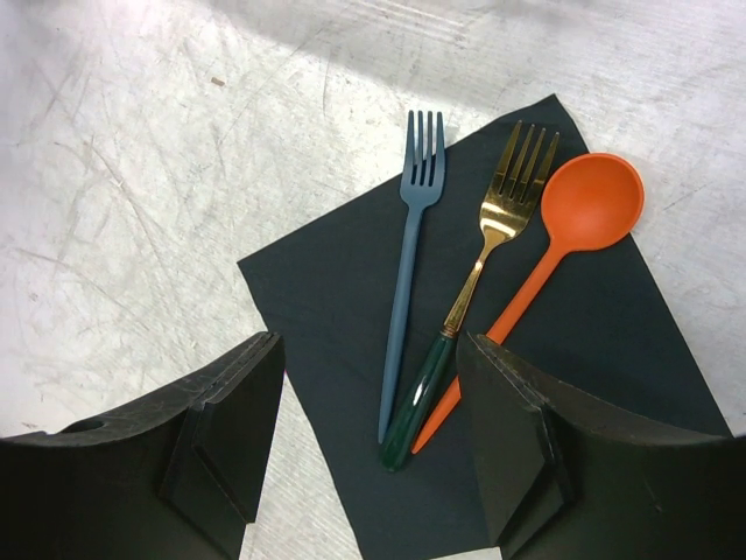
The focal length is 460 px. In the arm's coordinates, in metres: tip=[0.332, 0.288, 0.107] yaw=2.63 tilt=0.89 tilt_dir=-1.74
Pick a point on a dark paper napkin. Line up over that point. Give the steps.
Dark paper napkin: at (599, 329)
Where the gripper would land: (437, 306)
Gap right in the picture ≈ 0.079 m
Gap up in the picture ≈ -0.007 m
Picture right, in the arm's axes = (cos(yaw), sin(yaw)) = (cos(2.63), sin(2.63)) = (-0.872, 0.490)
Picture up, in the arm's axes = (-sin(yaw), cos(yaw)) = (-0.490, -0.872)
Move = gap right × picture right + gap up × picture up = 0.079 × (-0.872, 0.490) + (-0.007) × (-0.490, -0.872) = (-0.065, 0.045) m
Target = tip + move = (0.332, 0.288) + (-0.065, 0.045) = (0.267, 0.333) m
Length of the move = √((-0.065)² + 0.045²) = 0.079 m
Lined up before moving (within 0.02 m)? 0.079 ≥ 0.02, so no
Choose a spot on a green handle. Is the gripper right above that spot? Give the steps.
Green handle: at (405, 426)
Where the gripper would land: (437, 306)
Gap right in the picture ≈ -0.015 m
Gap up in the picture ≈ -0.065 m
Picture right, in the arm's axes = (cos(yaw), sin(yaw)) = (cos(2.63), sin(2.63)) = (-0.872, 0.490)
Picture up, in the arm's axes = (-sin(yaw), cos(yaw)) = (-0.490, -0.872)
Move = gap right × picture right + gap up × picture up = -0.015 × (-0.872, 0.490) + (-0.065) × (-0.490, -0.872) = (0.045, 0.049) m
Target = tip + move = (0.332, 0.288) + (0.045, 0.049) = (0.377, 0.337) m
Length of the move = √(0.045² + 0.049²) = 0.067 m
Lined up (within 0.02 m)? 0.067 ≥ 0.02, so no
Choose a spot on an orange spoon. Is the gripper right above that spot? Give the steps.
Orange spoon: at (591, 203)
Where the gripper would land: (437, 306)
Gap right in the picture ≈ 0.072 m
Gap up in the picture ≈ 0.051 m
Picture right, in the arm's axes = (cos(yaw), sin(yaw)) = (cos(2.63), sin(2.63)) = (-0.872, 0.490)
Picture up, in the arm's axes = (-sin(yaw), cos(yaw)) = (-0.490, -0.872)
Move = gap right × picture right + gap up × picture up = 0.072 × (-0.872, 0.490) + 0.051 × (-0.490, -0.872) = (-0.088, -0.009) m
Target = tip + move = (0.332, 0.288) + (-0.088, -0.009) = (0.244, 0.279) m
Length of the move = √((-0.088)² + (-0.009)²) = 0.088 m
Lined up (within 0.02 m)? 0.088 ≥ 0.02, so no
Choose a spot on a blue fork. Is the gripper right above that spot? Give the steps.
Blue fork: at (423, 175)
Where the gripper would land: (437, 306)
Gap right in the picture ≈ -0.008 m
Gap up in the picture ≈ 0.069 m
Picture right, in the arm's axes = (cos(yaw), sin(yaw)) = (cos(2.63), sin(2.63)) = (-0.872, 0.490)
Picture up, in the arm's axes = (-sin(yaw), cos(yaw)) = (-0.490, -0.872)
Move = gap right × picture right + gap up × picture up = -0.008 × (-0.872, 0.490) + 0.069 × (-0.490, -0.872) = (-0.027, -0.064) m
Target = tip + move = (0.332, 0.288) + (-0.027, -0.064) = (0.305, 0.224) m
Length of the move = √((-0.027)² + (-0.064)²) = 0.069 m
Lined up (within 0.02 m)? 0.069 ≥ 0.02, so no
